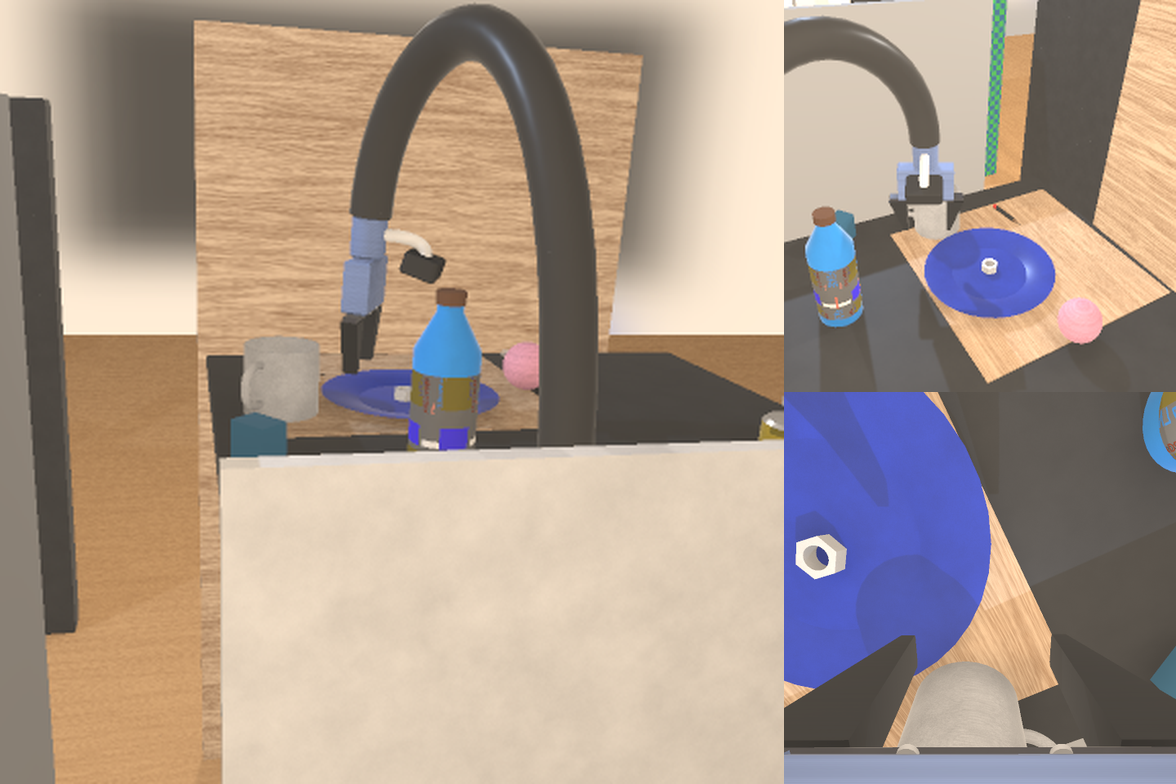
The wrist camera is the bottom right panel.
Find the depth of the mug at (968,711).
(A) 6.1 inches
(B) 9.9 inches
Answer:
(A) 6.1 inches
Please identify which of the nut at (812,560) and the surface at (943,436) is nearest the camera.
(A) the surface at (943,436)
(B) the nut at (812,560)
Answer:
(A) the surface at (943,436)
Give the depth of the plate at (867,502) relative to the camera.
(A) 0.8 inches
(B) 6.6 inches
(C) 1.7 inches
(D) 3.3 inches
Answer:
(B) 6.6 inches
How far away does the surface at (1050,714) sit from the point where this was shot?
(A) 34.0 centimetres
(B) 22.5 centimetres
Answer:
(B) 22.5 centimetres
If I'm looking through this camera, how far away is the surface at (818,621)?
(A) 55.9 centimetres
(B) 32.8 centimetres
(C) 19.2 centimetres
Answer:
(C) 19.2 centimetres
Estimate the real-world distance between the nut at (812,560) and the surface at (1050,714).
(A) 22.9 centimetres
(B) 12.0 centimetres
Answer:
(A) 22.9 centimetres
